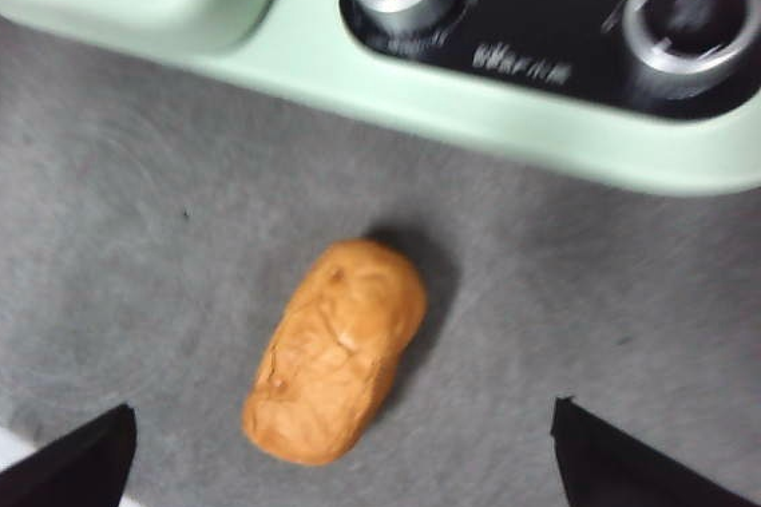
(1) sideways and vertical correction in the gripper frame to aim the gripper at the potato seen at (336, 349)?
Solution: Left 0.003 metres, then down 0.030 metres
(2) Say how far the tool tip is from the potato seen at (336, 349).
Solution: About 0.092 metres
